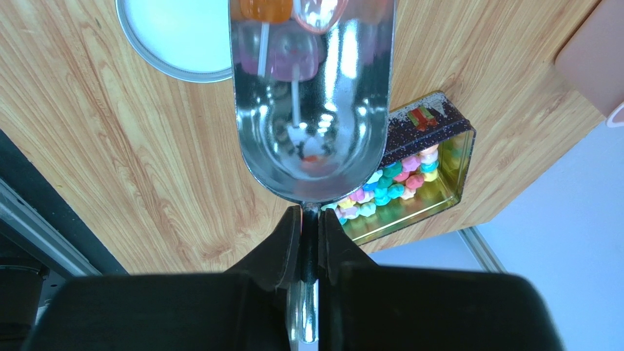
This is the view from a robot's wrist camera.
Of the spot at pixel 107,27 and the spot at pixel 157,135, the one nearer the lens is the spot at pixel 107,27.
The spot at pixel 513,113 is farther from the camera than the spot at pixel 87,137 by 6.0 in.
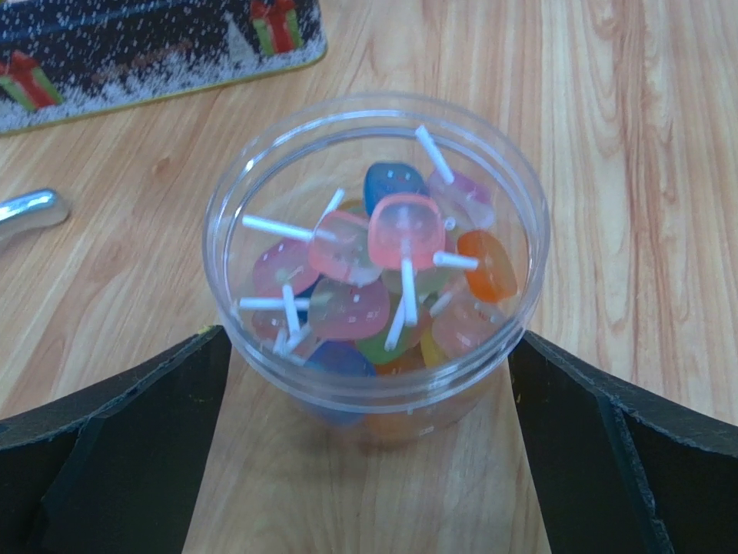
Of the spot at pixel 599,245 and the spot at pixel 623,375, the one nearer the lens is the spot at pixel 623,375.
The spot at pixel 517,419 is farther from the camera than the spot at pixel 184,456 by 1.5 in.
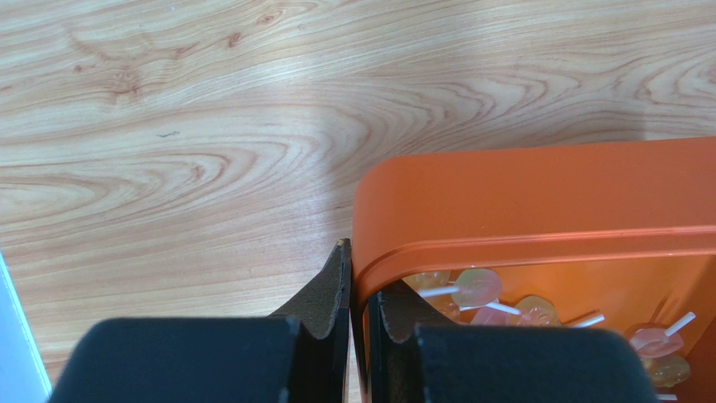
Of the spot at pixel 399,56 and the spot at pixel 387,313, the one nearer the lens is the spot at pixel 387,313.
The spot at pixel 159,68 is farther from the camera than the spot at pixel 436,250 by 4.2 in.
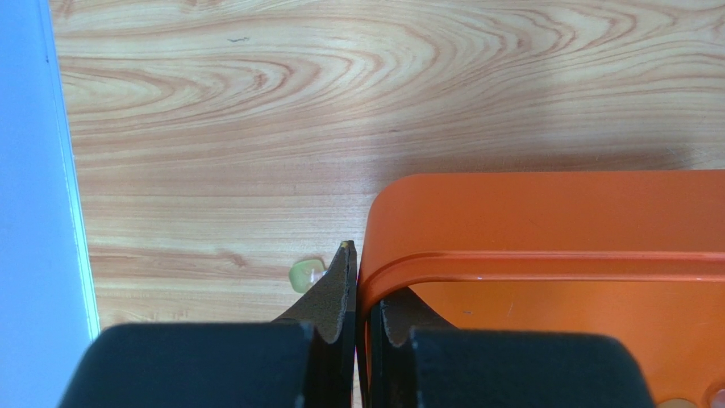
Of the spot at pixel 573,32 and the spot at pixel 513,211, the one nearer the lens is the spot at pixel 513,211.
